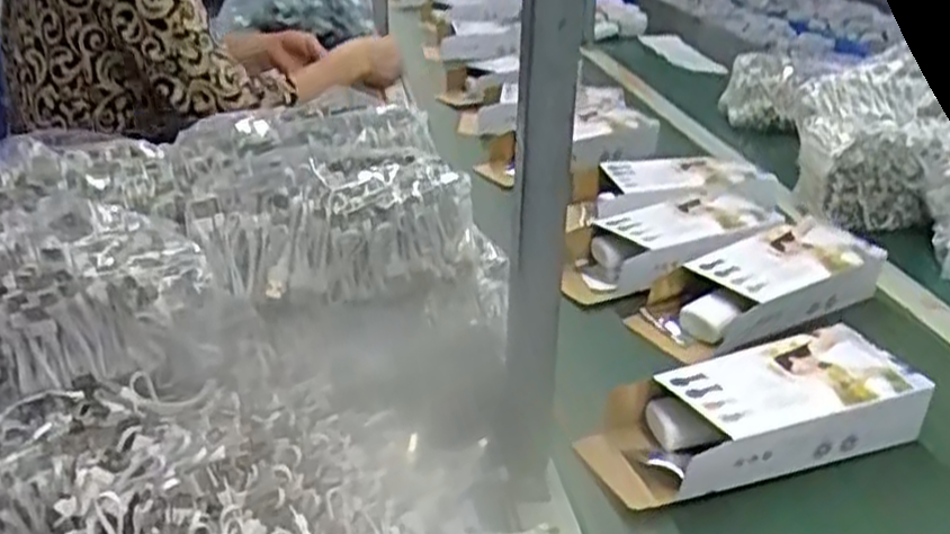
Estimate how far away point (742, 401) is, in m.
0.638
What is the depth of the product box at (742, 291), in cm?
87.0
